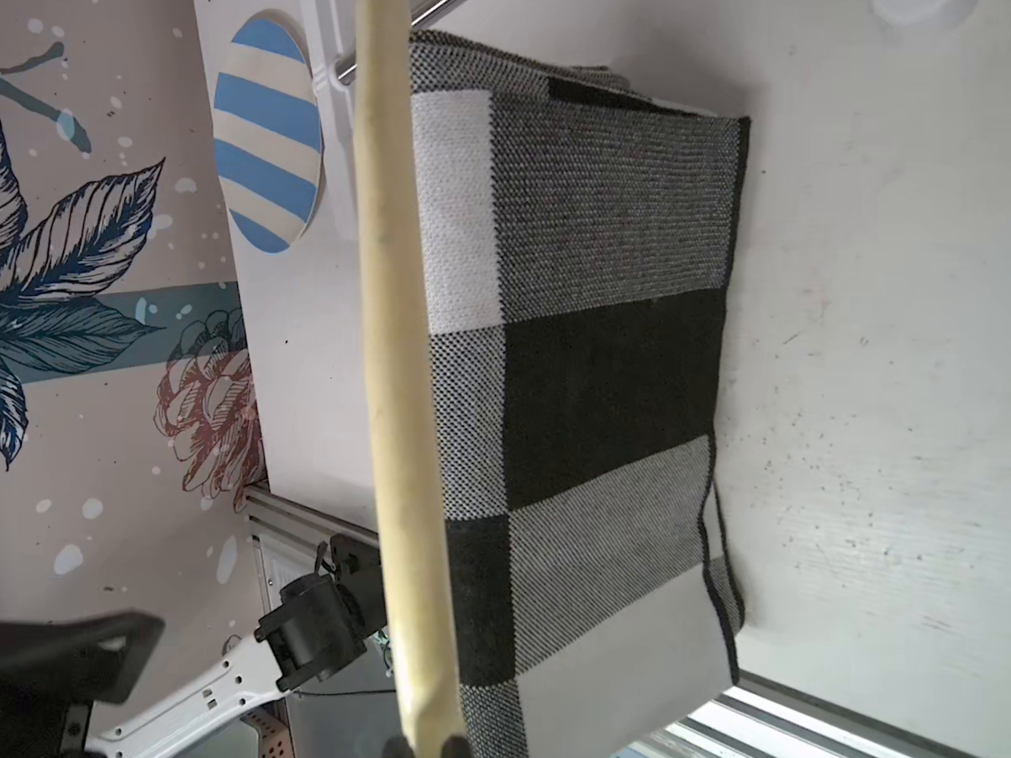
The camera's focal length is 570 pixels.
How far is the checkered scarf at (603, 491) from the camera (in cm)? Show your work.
Physical size: about 29.2 cm
Edges: (577, 68), (619, 746)
Size in pixels = sqrt((619 - 577)^2 + (746 - 68)^2) = 679 px
Depth = focal length * physical size / size in pixels = 570 * 29.2 / 679 = 24.5 cm
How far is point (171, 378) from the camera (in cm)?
73.7
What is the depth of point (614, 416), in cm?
27.1
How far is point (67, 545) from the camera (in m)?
0.675
